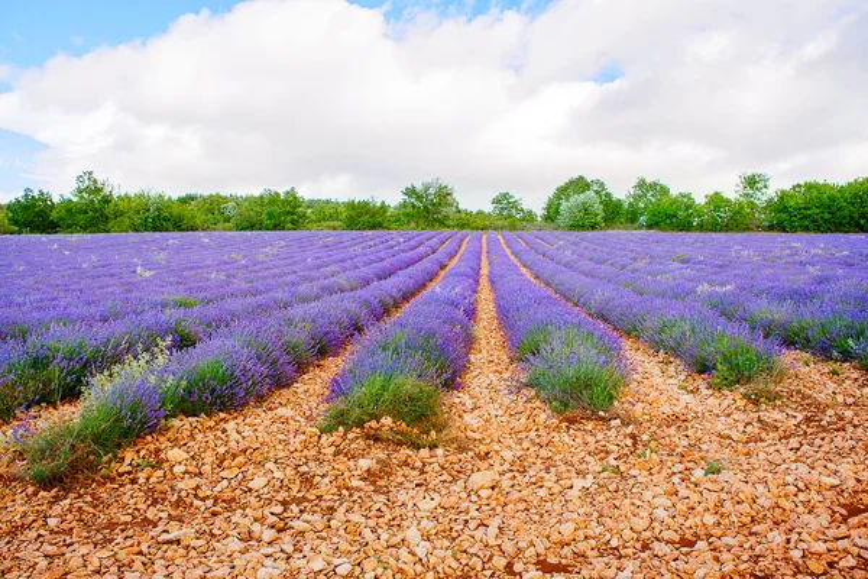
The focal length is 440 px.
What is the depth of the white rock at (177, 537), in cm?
185.8
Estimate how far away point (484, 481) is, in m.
2.357
